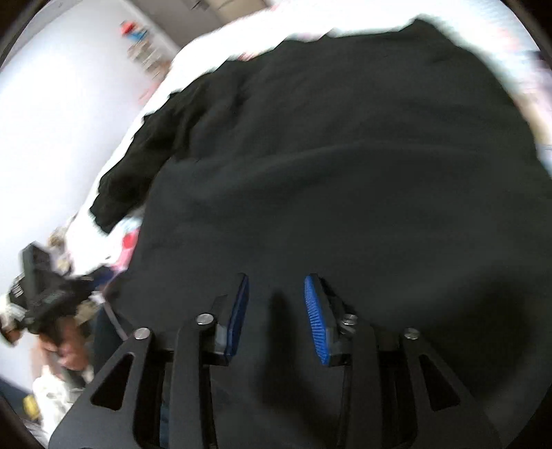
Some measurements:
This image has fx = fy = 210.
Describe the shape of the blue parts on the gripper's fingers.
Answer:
They are thin, straight, elongated strips.
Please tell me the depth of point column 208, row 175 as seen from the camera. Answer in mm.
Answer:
That's 207 millimetres.
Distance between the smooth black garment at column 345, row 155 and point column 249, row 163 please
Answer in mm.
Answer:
86 millimetres
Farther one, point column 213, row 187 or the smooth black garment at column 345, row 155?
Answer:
I'd go with point column 213, row 187.
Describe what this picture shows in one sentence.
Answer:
A close-up view shows black gripper fingers with blue strips in front of a large piece of black fabric, which lies on a white surface with a blurred pattern, while another dark device is visible at the left edge.
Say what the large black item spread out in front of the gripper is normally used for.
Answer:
Most likely wearing as clothing.
